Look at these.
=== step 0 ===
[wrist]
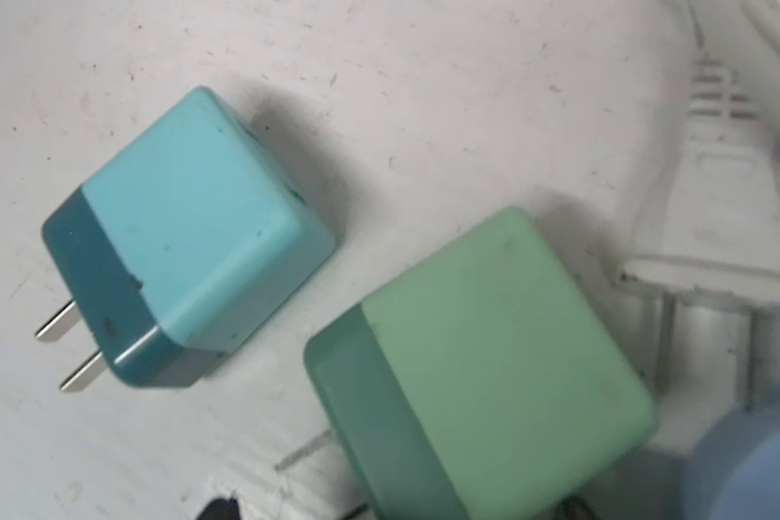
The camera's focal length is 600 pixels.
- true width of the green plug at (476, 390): 1.8in
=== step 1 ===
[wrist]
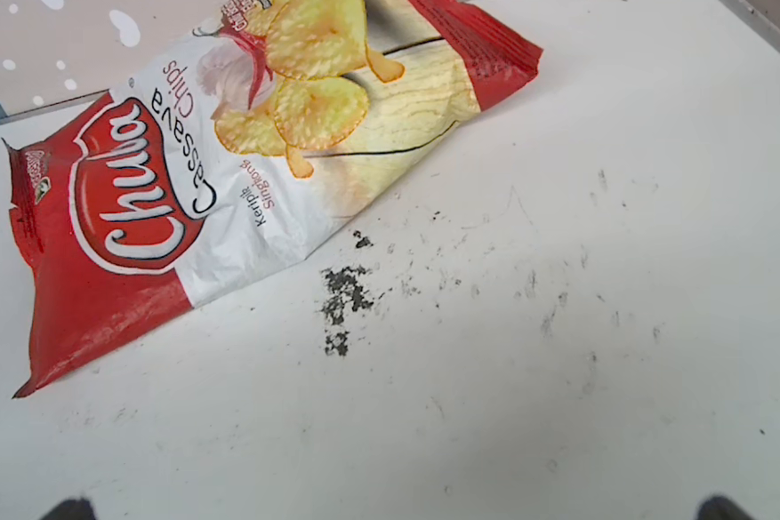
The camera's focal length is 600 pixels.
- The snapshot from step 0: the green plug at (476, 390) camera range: 3.8in
